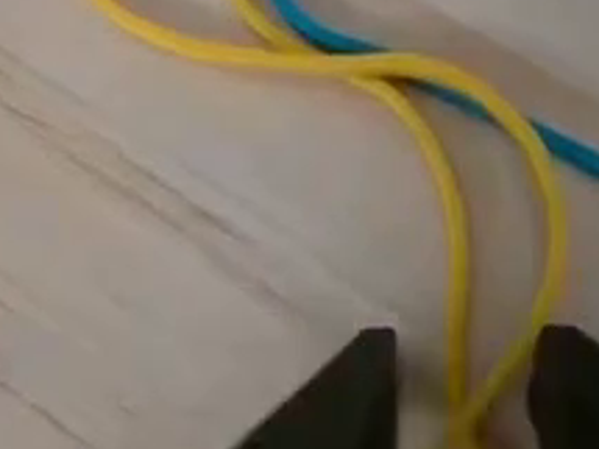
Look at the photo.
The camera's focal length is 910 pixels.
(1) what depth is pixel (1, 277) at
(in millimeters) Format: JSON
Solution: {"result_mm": 109}
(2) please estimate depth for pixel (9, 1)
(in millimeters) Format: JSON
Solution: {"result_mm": 117}
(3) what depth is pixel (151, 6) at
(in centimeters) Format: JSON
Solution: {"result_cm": 11.4}
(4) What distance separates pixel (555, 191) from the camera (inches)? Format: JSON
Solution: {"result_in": 3.9}
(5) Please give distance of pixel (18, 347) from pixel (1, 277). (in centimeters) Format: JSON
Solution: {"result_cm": 0.8}
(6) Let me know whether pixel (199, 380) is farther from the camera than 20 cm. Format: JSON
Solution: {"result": false}
